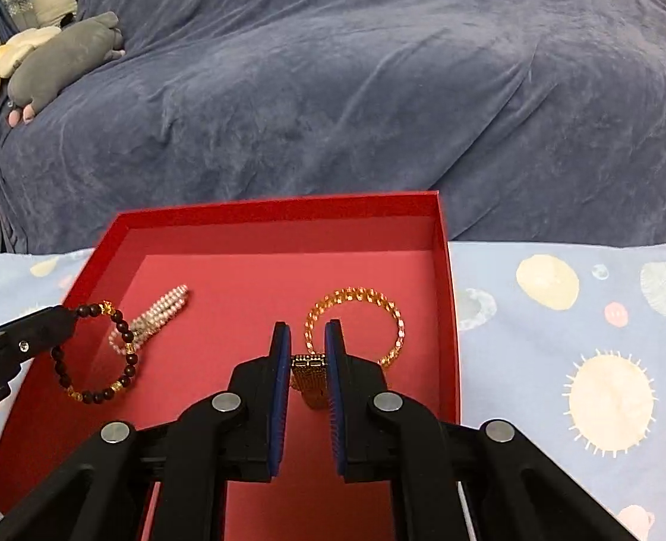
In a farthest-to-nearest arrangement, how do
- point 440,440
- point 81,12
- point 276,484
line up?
point 81,12 > point 276,484 > point 440,440

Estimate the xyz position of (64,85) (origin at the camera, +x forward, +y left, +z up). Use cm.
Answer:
(76.0, 78.9, 53.1)

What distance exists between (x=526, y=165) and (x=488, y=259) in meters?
0.447

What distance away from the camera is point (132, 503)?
0.179ft

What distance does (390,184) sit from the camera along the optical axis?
0.637m

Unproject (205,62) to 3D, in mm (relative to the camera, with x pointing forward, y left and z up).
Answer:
(647, 265, 435)

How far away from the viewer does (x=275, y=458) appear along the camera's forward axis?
0.242 feet

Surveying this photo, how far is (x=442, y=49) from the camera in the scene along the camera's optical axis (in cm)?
52.2

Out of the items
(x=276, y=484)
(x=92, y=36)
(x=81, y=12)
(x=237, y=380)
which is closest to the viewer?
(x=237, y=380)

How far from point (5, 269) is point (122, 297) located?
23.0 centimetres

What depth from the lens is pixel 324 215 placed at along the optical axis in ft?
0.762

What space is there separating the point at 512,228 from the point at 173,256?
1.948 feet

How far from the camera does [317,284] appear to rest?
24.1 centimetres

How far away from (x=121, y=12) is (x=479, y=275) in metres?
1.420

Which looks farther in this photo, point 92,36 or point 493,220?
point 92,36

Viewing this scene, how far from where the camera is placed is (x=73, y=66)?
2.485 feet

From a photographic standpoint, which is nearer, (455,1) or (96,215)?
(455,1)

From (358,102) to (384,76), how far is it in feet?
0.205

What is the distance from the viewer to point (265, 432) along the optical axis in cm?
7.7

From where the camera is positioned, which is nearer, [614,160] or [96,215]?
[614,160]

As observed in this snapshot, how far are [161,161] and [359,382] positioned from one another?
746 millimetres

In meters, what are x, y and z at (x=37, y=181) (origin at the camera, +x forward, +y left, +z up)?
(0.750, 0.820, 0.229)

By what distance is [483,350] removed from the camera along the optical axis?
7.73 inches
